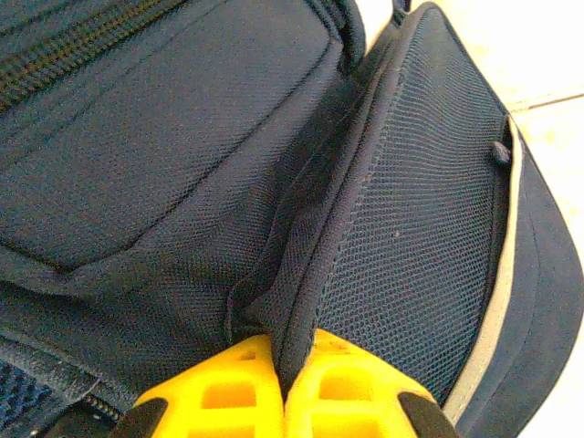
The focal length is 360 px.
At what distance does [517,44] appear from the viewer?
0.533 meters

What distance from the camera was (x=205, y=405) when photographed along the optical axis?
0.207 ft

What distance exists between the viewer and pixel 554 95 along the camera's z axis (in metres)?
0.639

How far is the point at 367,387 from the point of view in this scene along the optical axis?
0.067m

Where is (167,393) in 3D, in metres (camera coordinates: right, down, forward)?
(-0.022, 0.031, 0.064)

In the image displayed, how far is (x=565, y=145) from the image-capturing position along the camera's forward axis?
639 millimetres

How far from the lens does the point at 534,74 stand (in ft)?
1.956

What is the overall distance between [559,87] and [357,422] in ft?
2.540

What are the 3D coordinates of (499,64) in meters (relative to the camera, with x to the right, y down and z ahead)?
(0.324, -0.238, 0.544)

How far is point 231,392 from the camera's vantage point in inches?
2.76

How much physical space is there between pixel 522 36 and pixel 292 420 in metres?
0.646

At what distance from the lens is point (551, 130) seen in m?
0.659

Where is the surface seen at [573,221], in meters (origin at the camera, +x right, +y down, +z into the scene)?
(0.491, 0.002, 0.610)

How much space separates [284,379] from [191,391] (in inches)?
0.68

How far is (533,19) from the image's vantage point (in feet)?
1.591
